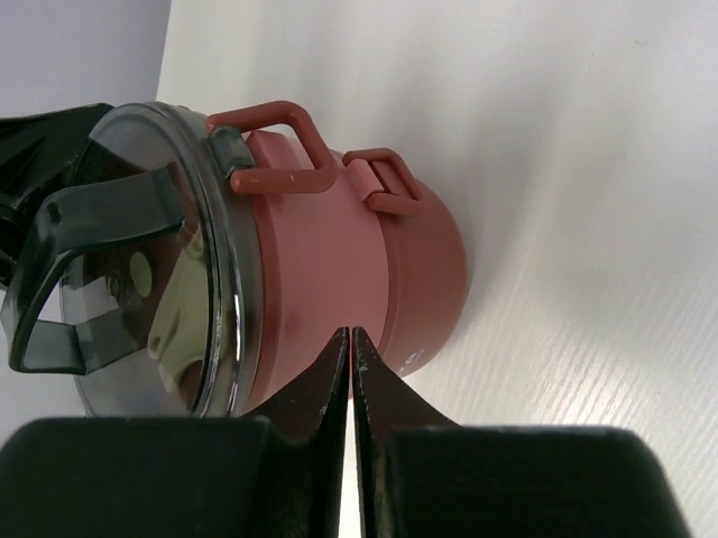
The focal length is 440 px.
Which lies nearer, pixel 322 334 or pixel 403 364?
pixel 322 334

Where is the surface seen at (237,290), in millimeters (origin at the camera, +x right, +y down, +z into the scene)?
(-38, 6, 139)

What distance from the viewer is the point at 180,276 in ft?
0.546

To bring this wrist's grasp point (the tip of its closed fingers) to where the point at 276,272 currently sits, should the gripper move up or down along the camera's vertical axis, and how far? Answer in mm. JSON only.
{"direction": "up", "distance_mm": 20}

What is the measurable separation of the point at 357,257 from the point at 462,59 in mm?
168

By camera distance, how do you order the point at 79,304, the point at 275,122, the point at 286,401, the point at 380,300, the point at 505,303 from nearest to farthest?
the point at 286,401 < the point at 275,122 < the point at 380,300 < the point at 79,304 < the point at 505,303

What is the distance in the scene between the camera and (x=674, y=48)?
0.202 meters

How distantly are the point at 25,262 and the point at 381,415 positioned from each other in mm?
134

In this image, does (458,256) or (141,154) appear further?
(458,256)

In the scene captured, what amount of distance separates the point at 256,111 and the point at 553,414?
0.707 ft

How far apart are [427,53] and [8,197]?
24.5cm

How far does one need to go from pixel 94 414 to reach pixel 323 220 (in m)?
0.141

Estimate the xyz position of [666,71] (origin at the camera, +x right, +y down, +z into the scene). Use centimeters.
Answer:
(14.5, -9.5, 20.4)

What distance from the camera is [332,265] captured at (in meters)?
0.167

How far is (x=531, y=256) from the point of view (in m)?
0.247

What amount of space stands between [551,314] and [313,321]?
14.6cm

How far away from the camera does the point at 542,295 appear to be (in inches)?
9.58

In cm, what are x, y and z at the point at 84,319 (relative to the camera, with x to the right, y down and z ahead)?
(-13.0, 2.2, 20.7)

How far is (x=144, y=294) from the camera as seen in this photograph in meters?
0.187

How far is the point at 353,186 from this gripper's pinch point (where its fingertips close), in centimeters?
6.9

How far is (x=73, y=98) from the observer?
1.713 ft

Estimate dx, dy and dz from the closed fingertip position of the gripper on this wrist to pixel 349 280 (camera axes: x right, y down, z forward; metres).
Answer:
(0.000, -0.017, 0.025)

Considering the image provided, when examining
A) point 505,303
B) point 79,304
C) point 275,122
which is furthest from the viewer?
point 505,303

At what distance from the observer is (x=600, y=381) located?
0.226 meters

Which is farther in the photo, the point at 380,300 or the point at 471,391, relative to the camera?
the point at 471,391

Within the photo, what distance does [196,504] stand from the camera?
0.030 meters

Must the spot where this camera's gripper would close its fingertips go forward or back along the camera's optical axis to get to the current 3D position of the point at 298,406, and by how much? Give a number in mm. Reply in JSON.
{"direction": "back", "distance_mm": 67}
